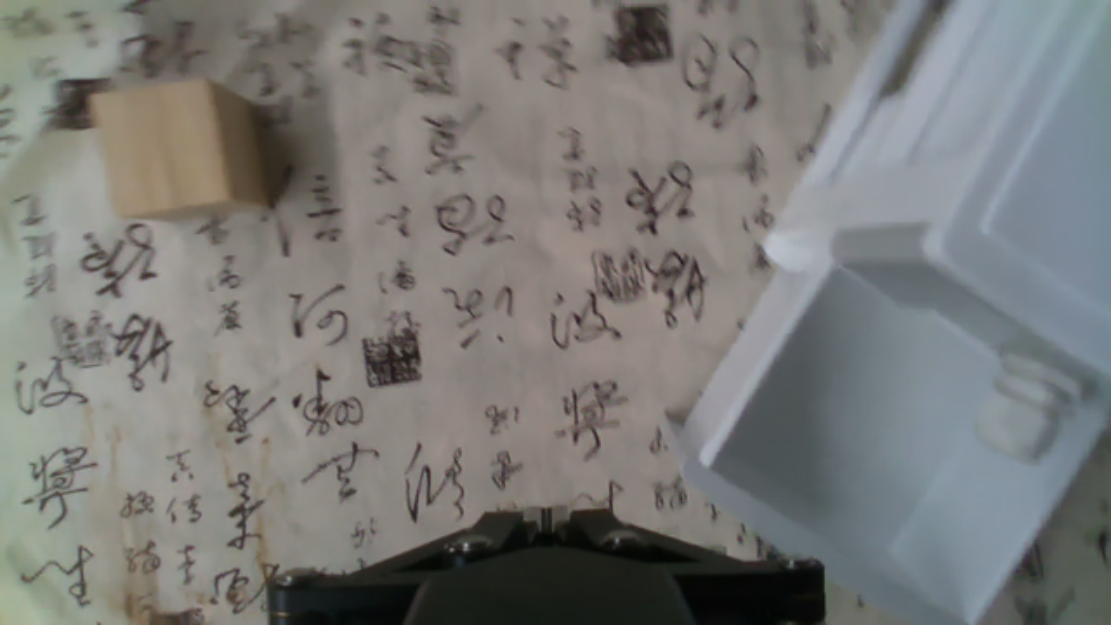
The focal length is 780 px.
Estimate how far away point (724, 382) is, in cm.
41.2
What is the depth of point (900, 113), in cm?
34.9
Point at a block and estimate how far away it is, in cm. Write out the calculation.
Location: (179, 141)
Endpoints: (169, 83), (188, 215)
Apparent size = √((188 − 169)² + (215 − 83)²) = 133 px
Real size ≈ 6.3 cm
Distance from the camera = focal length × real size / apparent size = 780 × 6.3 / 133 = 36.9 cm
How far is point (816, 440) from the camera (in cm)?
44.4
